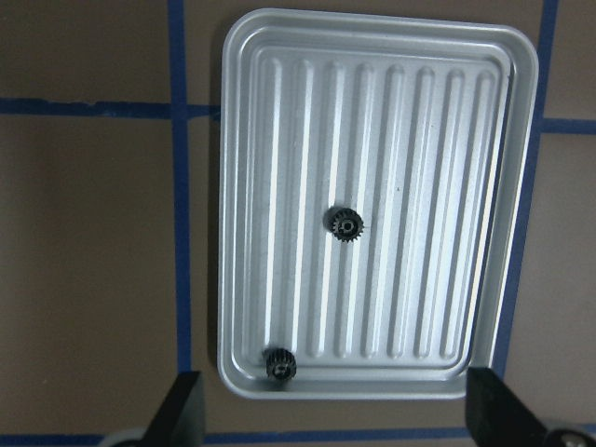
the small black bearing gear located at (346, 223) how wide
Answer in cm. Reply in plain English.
To grasp the small black bearing gear located at (346, 223), the gripper must open about 2.3 centimeters.

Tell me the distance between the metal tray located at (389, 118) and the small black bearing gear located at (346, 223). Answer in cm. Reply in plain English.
In the real scene, the metal tray located at (389, 118) and the small black bearing gear located at (346, 223) are separated by 7.5 centimeters, point to point.

